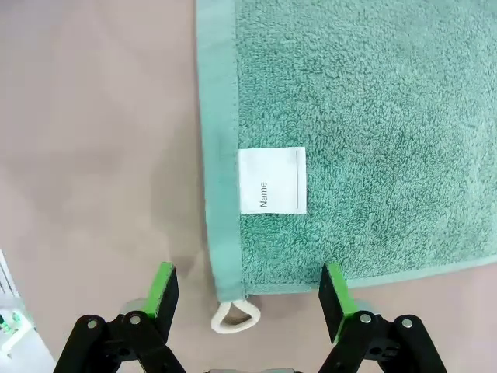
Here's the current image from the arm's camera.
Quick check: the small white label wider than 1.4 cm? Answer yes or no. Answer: yes
